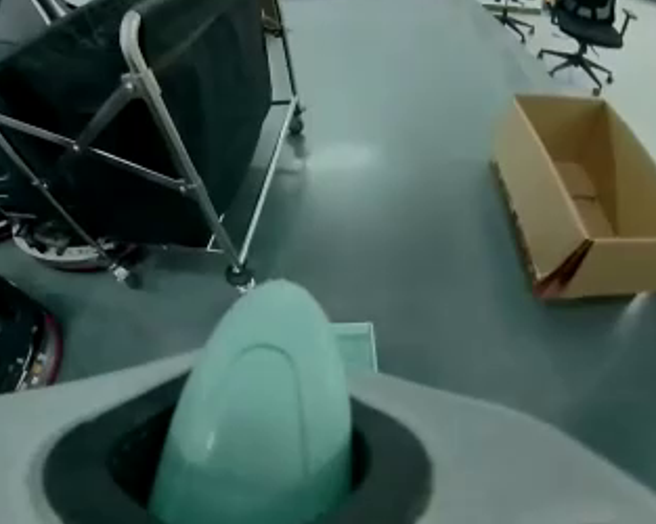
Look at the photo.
How far away from the viewer does the black folding cart at column 141, row 124 sit?
1. 7.8 in 2. 16.8 in
2
Depth to the spot at column 189, row 277, please.
1. 39.3 in 2. 17.4 in 3. 26.2 in
1
Compare the spot at column 225, row 15 with the spot at column 145, row 97: which one is closer to the camera?
1. the spot at column 225, row 15 2. the spot at column 145, row 97
2
